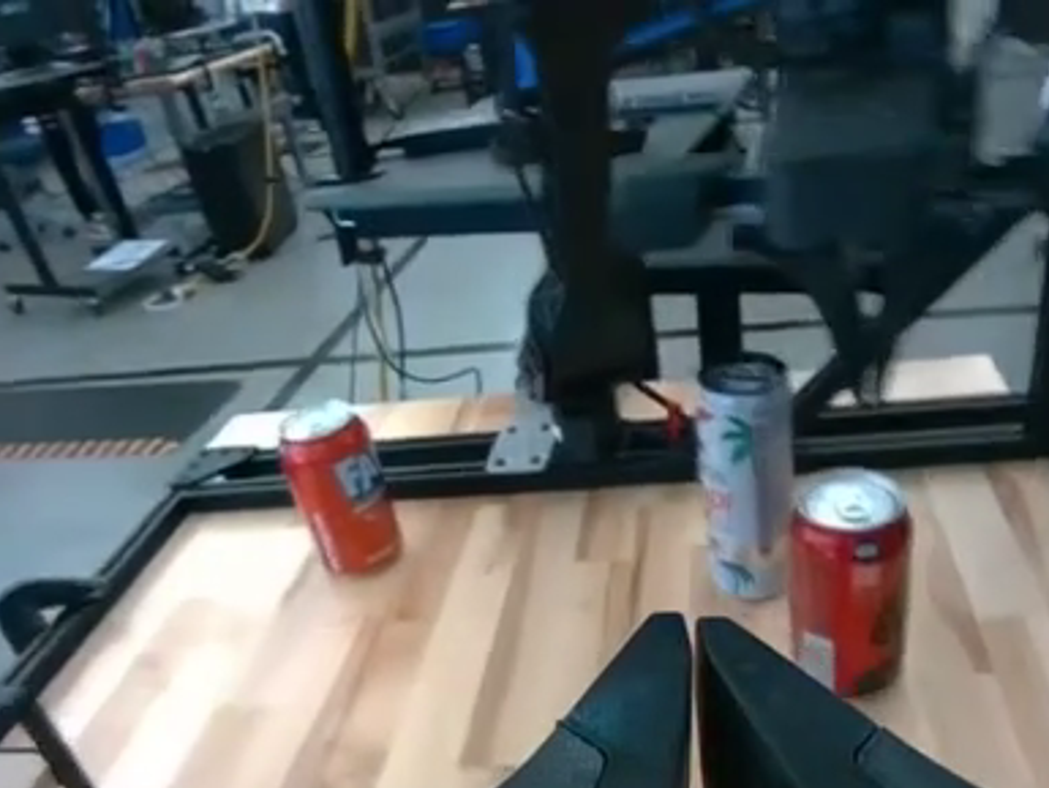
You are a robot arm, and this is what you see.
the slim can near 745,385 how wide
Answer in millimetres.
Just about 56 mm.
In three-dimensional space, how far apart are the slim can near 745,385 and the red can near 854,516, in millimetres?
I'd say 108 mm.
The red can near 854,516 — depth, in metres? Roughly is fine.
Around 0.45 m.
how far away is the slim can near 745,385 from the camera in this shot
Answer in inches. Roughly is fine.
The slim can near 745,385 sits about 20 in away.
